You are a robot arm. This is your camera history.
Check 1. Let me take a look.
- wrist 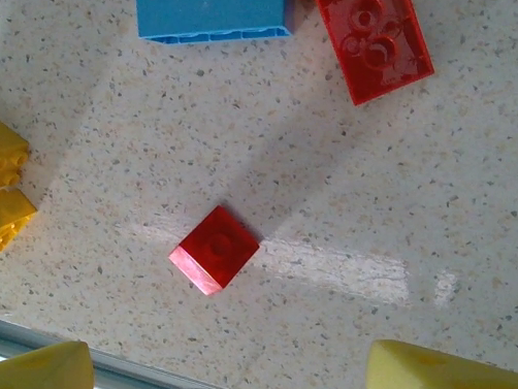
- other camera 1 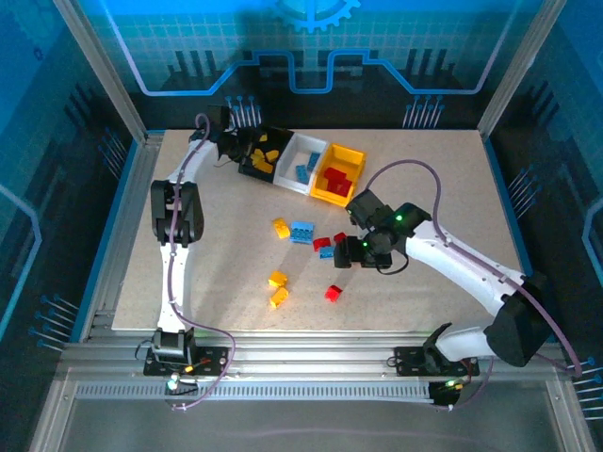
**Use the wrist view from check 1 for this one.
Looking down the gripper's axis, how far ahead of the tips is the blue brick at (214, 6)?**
0.114 metres

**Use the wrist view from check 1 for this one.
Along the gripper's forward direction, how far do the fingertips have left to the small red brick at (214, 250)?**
0.109 metres

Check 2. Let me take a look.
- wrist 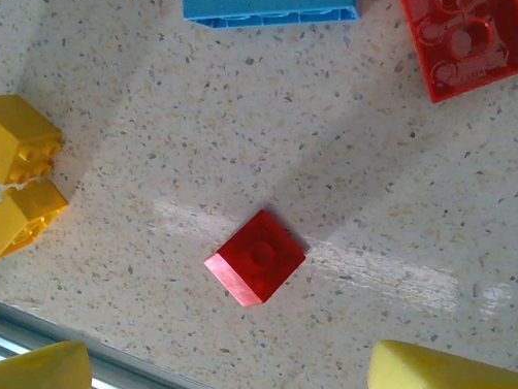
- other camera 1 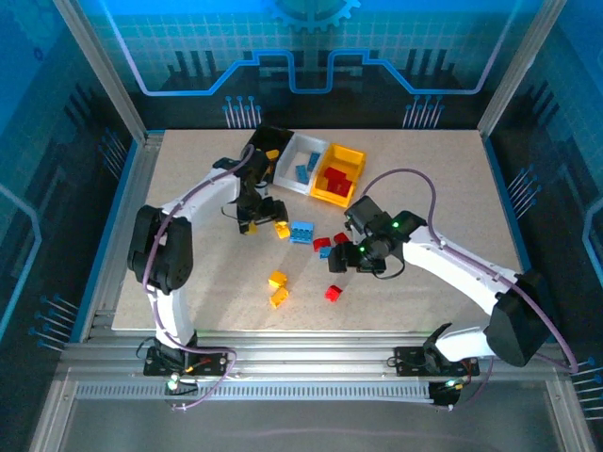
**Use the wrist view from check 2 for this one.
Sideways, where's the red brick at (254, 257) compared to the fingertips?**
Right 0.013 metres

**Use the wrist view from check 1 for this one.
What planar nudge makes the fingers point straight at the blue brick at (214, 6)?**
Left 0.005 metres, up 0.075 metres

